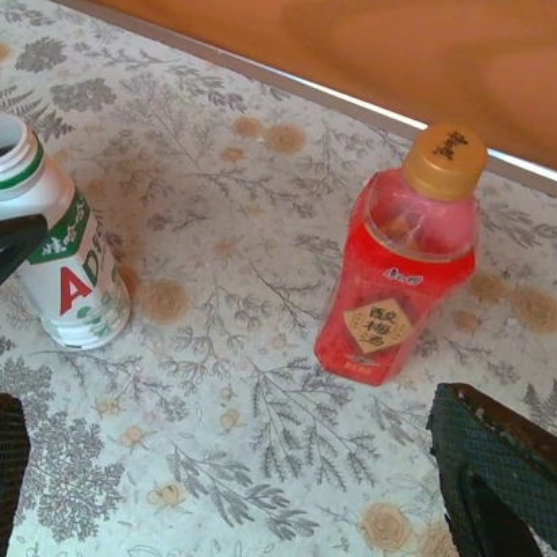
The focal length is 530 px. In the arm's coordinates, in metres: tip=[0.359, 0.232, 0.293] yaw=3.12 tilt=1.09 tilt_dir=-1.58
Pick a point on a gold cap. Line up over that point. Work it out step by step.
Gold cap: at (446, 161)
Going straight down, the gripper lands at: (239, 553)
Gap right in the image ~ 0.087 m
Gap up in the image ~ 0.117 m
Image right, in the arm's axes = (cos(yaw), sin(yaw)) = (cos(3.12), sin(3.12)) = (-1.000, 0.022)
Image up, in the arm's axes = (-sin(yaw), cos(yaw)) = (-0.022, -1.000)
Move = gap right * image right + gap up * image up = 0.087 * (-1.000, 0.022) + 0.117 * (-0.022, -1.000) = (-0.090, -0.115) m
Target = tip + move = (0.359, 0.232) + (-0.090, -0.115) = (0.269, 0.117) m
Length of the move = sqrt((-0.090)**2 + (-0.115)**2) = 0.146 m
Already lined up (within 0.02 m)? 0.146 >= 0.02, so no
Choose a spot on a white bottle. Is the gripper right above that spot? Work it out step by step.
White bottle: at (76, 289)
Going straight down, the gripper lands at: (239, 553)
Gap right in the image ~ -0.098 m
Gap up in the image ~ 0.137 m
Image right, in the arm's axes = (cos(yaw), sin(yaw)) = (cos(3.12), sin(3.12)) = (-1.000, 0.022)
Image up, in the arm's axes = (-sin(yaw), cos(yaw)) = (-0.022, -1.000)
Move = gap right * image right + gap up * image up = -0.098 * (-1.000, 0.022) + 0.137 * (-0.022, -1.000) = (0.095, -0.139) m
Target = tip + move = (0.359, 0.232) + (0.095, -0.139) = (0.454, 0.093) m
Length of the move = sqrt(0.095**2 + (-0.139)**2) = 0.168 m
Lined up (within 0.02 m)? 0.168 >= 0.02, so no
